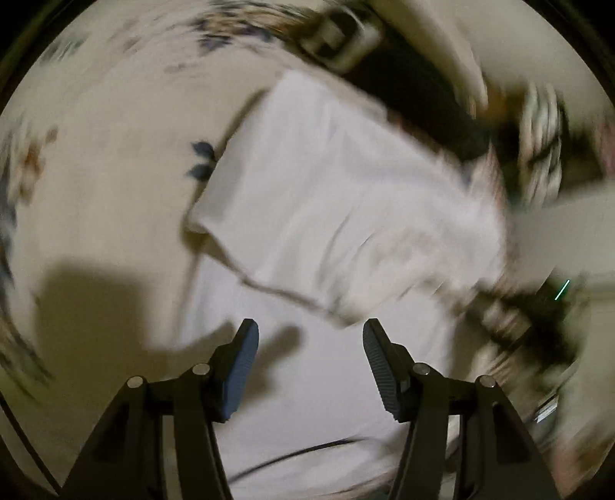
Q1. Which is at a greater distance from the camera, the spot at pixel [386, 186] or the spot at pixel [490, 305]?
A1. The spot at pixel [490, 305].

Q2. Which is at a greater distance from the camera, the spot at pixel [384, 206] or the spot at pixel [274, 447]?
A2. The spot at pixel [384, 206].

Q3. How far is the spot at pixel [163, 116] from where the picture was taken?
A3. Approximately 122 millimeters.

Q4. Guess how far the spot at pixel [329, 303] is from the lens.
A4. Approximately 164 millimeters.

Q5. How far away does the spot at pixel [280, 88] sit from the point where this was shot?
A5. Approximately 139 millimeters.

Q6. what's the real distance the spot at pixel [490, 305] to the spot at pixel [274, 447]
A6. Approximately 312 millimeters.

